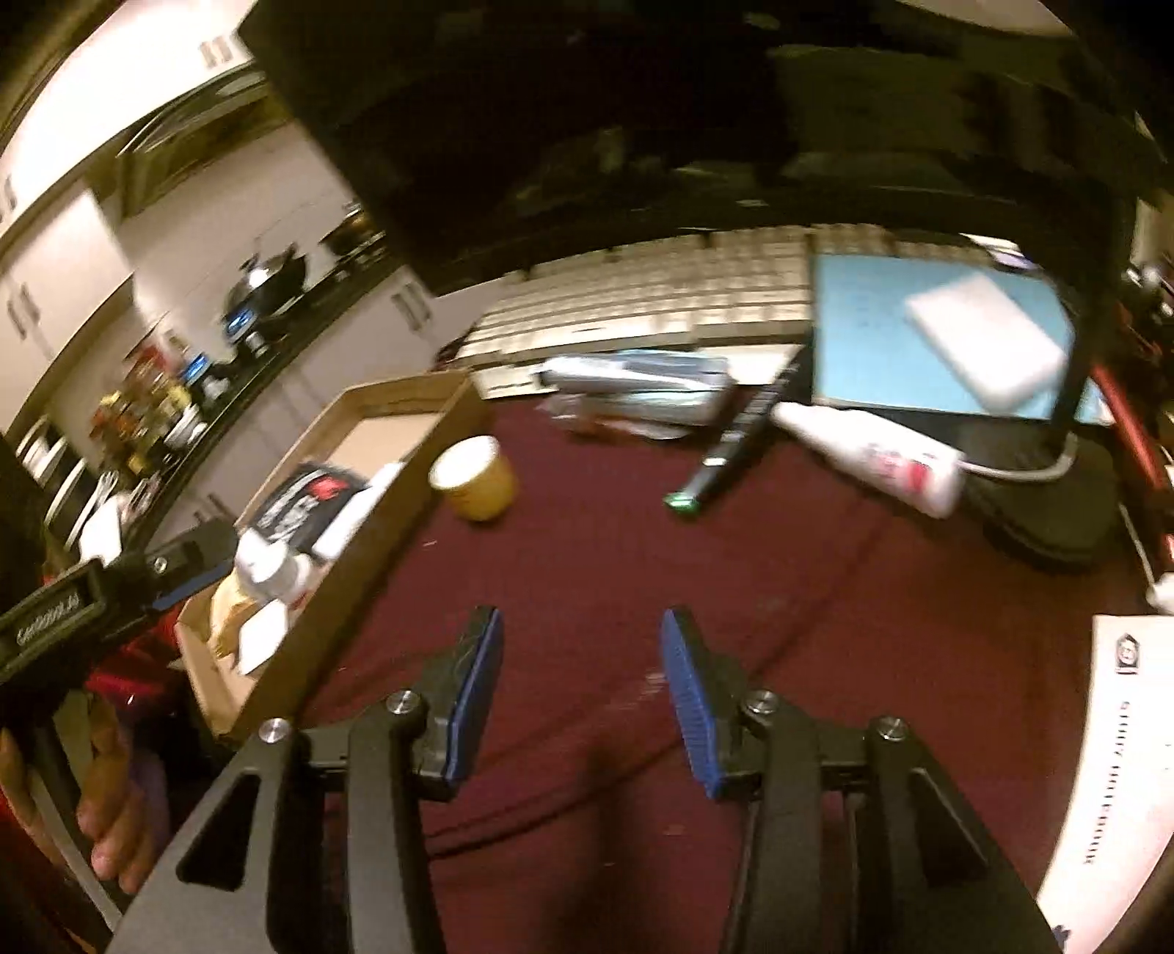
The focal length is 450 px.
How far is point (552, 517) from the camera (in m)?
0.24
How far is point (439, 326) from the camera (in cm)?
123.7
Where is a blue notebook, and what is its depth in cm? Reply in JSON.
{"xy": [862, 337], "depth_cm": 19.4}
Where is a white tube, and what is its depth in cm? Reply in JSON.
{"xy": [873, 455], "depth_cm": 16.0}
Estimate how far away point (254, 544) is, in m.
0.25
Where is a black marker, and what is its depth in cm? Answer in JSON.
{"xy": [726, 448], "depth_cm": 20.8}
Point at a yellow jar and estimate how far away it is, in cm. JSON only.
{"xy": [476, 477], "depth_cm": 23.9}
